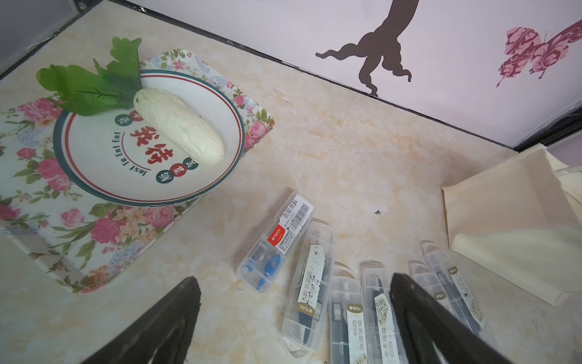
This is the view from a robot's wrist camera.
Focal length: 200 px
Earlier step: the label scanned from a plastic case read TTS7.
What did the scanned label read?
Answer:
The scanned label read TTS7.
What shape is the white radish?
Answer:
It is long and rounded, like an elongated oval.
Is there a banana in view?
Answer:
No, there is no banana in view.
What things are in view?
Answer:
A white radish with green leaves, a round plate design on a floral tray or mat, several clear plastic cases, and a cream-coloured object at the right.
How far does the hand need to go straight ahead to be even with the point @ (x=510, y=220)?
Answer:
17.5 centimetres or so.
